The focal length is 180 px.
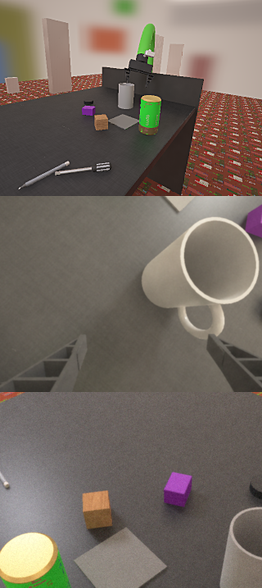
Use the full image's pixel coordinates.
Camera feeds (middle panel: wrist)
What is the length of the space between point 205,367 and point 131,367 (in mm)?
109

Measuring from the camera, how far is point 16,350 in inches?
8.52

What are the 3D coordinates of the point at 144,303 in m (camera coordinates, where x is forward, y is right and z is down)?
(0.258, 0.018, 0.013)

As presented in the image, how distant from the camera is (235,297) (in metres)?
0.160

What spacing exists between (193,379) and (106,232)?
0.788ft

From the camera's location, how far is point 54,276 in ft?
0.770

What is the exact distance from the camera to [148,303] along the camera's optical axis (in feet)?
0.851

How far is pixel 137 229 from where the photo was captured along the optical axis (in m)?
0.267

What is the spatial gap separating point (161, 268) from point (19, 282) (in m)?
0.173

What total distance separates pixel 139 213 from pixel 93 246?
86mm

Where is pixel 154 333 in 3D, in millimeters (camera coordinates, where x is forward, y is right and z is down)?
(257, 33, 54)

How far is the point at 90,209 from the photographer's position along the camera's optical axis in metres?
0.255

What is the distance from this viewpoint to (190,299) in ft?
0.561

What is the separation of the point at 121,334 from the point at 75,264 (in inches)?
4.40

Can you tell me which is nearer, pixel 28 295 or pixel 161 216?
pixel 28 295

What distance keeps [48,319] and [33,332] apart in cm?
2.2

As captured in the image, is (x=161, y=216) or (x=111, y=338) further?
(x=161, y=216)

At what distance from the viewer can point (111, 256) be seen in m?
0.254

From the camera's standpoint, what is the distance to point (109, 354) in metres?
0.240

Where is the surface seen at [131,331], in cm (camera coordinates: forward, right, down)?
(25.0, 0.0, 5.1)
